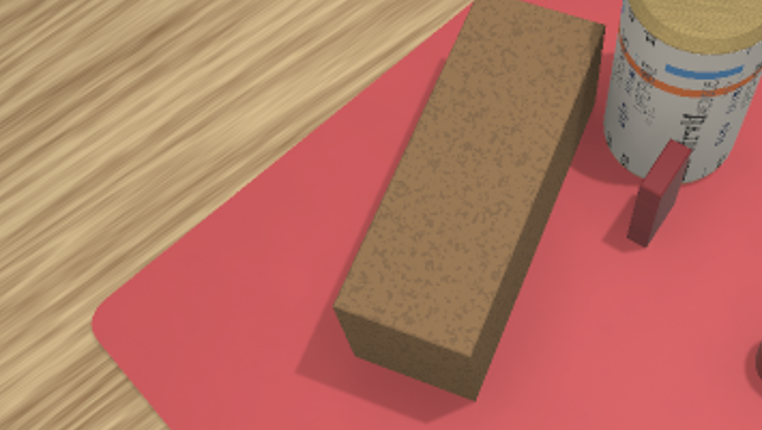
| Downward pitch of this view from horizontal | 64 deg |
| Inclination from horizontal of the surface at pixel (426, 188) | 0 deg |
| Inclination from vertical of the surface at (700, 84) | 0 deg |
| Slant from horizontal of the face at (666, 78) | 90 deg |
